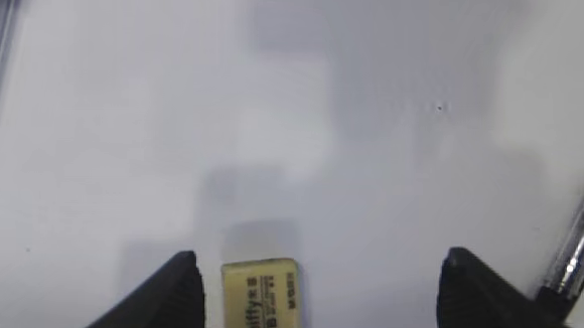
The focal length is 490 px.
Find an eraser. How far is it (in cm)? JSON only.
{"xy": [262, 317], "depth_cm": 14.3}
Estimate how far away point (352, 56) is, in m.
0.166
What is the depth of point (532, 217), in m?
0.177
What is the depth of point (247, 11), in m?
0.159
